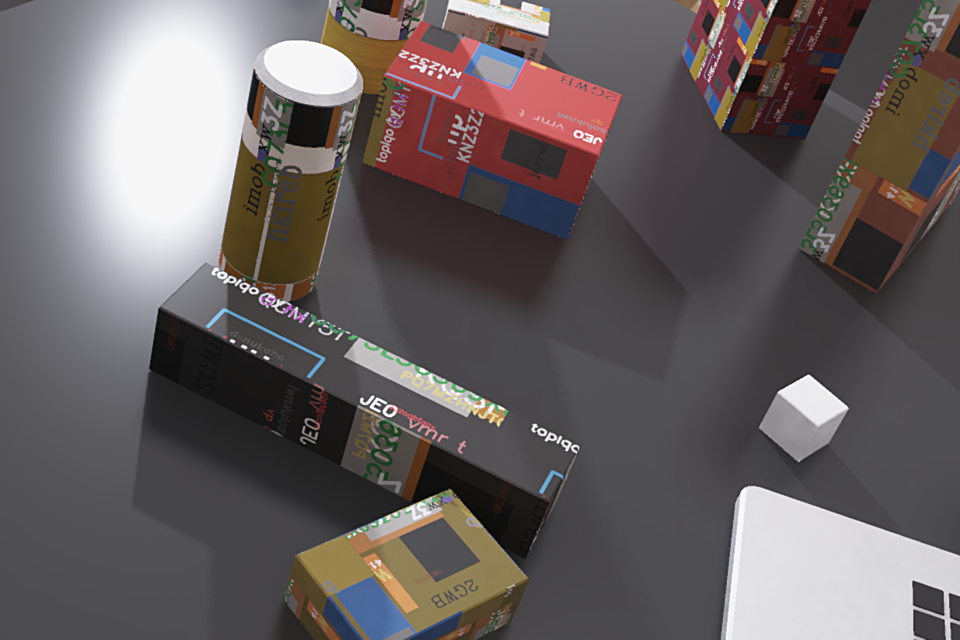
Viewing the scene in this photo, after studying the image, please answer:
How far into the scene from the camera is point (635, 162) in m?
0.98

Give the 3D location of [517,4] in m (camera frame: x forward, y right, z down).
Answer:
(1.038, 0.026, -0.218)

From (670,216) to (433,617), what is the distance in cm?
40.0

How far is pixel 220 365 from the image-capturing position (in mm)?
711

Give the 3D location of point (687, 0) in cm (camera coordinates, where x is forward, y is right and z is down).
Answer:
(229.3, 31.7, -48.8)

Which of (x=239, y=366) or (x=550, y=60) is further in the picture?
(x=550, y=60)

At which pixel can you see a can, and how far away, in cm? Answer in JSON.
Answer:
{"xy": [289, 166], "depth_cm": 72.7}

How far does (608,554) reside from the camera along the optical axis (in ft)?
2.36

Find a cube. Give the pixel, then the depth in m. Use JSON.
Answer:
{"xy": [803, 418], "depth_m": 0.791}

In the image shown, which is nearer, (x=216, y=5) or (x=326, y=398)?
(x=326, y=398)

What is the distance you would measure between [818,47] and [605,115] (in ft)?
0.66

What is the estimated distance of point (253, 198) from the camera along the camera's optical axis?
29.35 inches

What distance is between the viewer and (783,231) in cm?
96.7

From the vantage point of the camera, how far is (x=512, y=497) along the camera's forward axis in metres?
0.68

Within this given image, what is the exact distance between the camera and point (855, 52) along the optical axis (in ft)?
8.89

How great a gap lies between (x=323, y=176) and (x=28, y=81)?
0.25 m

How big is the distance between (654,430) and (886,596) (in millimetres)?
145

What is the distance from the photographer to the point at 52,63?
35.49 inches

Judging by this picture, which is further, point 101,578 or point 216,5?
point 216,5
